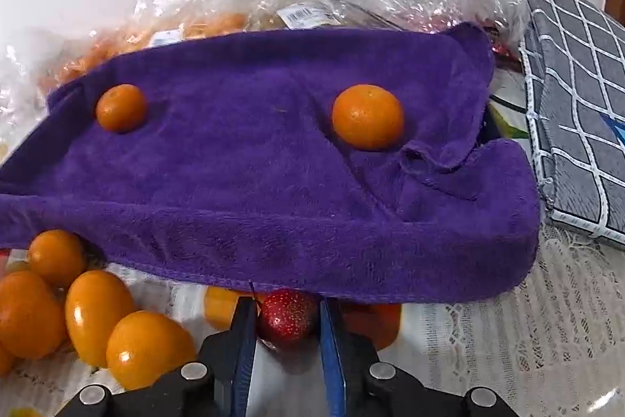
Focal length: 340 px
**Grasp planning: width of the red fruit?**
1.9 centimetres

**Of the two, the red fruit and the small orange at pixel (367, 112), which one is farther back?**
The small orange

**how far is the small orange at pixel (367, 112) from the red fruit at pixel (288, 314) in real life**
11.1 centimetres

